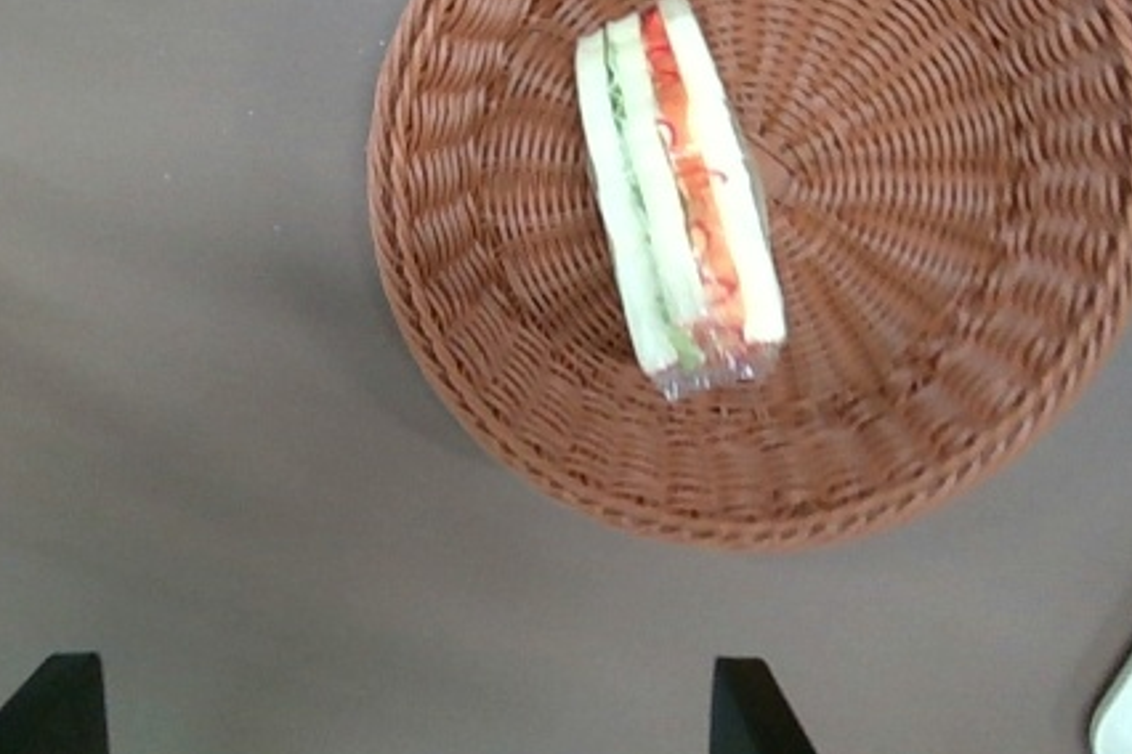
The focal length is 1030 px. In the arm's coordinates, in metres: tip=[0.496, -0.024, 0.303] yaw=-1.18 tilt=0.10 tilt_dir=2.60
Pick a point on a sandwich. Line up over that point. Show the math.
Sandwich: at (678, 192)
Spot straight below the gripper: (517, 310)
Gap right in the picture: about 0.059 m
Gap up in the picture: about 0.057 m
Picture right, in the arm's axes = (cos(yaw), sin(yaw)) = (cos(-1.18), sin(-1.18)) = (0.381, -0.925)
Picture up, in the arm's axes = (-sin(yaw), cos(yaw)) = (0.925, 0.381)
Move = gap right * picture right + gap up * picture up = 0.059 * (0.381, -0.925) + 0.057 * (0.925, 0.381) = (0.075, -0.033) m
Target = tip + move = (0.496, -0.024) + (0.075, -0.033) = (0.571, -0.057) m
Distance to move = sqrt(0.075^2 + (-0.033)^2) = 0.082 m
Already lined up (within 0.02 m)? 0.082 >= 0.02, so no
